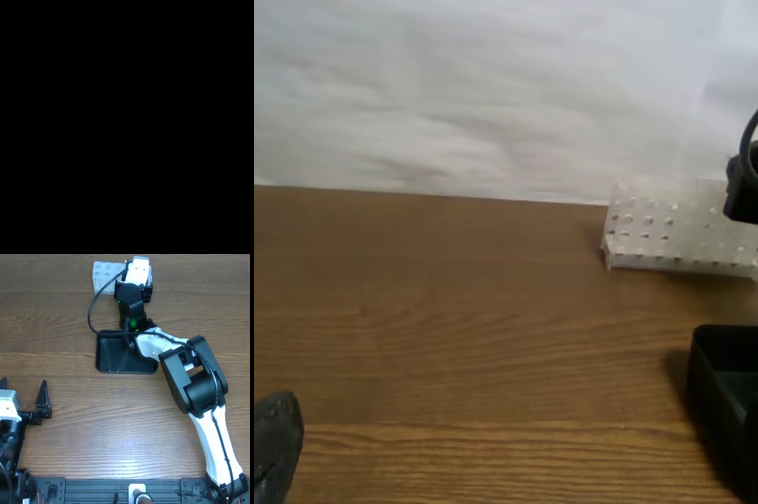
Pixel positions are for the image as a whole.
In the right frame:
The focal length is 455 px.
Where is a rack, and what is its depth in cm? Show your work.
Pixel: (680, 235)
Endpoints: (681, 271), (689, 178)
Size in pixels = √((689 - 681)² + (271 - 178)²) = 93 px
Actual size ≈ 10.4 cm
Depth = focal length · actual size / size in pixels = 455 · 10.4 / 93 = 50.9 cm
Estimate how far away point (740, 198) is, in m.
0.369
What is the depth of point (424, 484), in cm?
26.9
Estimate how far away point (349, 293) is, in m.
0.423
